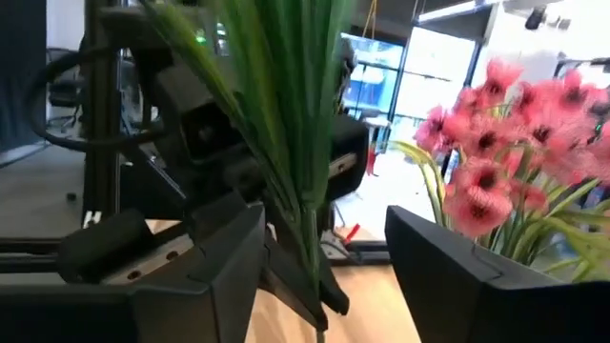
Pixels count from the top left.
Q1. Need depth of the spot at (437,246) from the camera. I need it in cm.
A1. Approx. 7.4cm.

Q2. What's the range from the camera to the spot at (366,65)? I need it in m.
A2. Approx. 4.728m.

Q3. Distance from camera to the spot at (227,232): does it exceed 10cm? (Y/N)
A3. N.

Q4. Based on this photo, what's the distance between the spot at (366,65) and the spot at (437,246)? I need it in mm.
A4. Approx. 5011mm.

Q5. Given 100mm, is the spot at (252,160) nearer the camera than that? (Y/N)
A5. N.

